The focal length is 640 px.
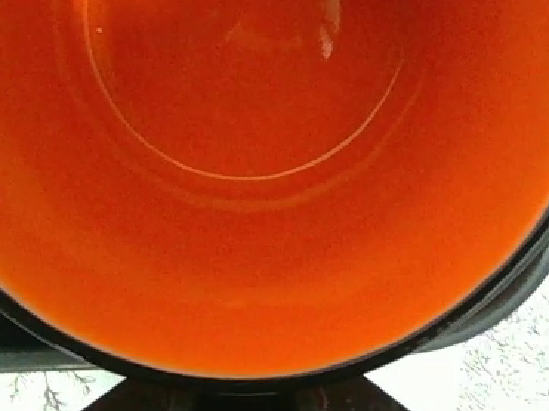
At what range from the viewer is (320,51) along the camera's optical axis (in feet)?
0.460

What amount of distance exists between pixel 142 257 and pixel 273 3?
2.65 inches

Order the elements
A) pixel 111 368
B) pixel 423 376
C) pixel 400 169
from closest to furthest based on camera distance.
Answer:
pixel 111 368, pixel 400 169, pixel 423 376

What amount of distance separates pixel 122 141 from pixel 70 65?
0.71 inches

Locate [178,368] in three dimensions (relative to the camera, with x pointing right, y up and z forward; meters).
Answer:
(-0.013, -0.021, 0.082)

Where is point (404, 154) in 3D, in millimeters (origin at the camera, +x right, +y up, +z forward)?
(24, 9, 118)

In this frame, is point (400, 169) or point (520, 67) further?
point (400, 169)

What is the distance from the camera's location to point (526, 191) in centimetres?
8.6

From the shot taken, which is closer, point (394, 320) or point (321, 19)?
point (394, 320)

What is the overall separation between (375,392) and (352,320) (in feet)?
0.037

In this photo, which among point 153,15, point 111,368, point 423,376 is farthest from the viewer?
point 423,376

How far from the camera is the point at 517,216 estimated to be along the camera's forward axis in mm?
85

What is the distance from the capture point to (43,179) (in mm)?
101

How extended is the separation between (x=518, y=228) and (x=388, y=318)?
21 millimetres

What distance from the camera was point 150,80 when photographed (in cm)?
14.0

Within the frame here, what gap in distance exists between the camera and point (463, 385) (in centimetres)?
18.8

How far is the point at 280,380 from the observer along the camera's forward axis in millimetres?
83

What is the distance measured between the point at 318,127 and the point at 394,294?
5.9 centimetres

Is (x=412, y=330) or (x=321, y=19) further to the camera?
(x=321, y=19)

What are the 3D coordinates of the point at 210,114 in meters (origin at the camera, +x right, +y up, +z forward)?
(-0.014, 0.020, 0.141)

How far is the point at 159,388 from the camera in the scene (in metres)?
0.091

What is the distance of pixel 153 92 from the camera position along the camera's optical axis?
0.140 meters

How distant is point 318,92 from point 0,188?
7.3 centimetres
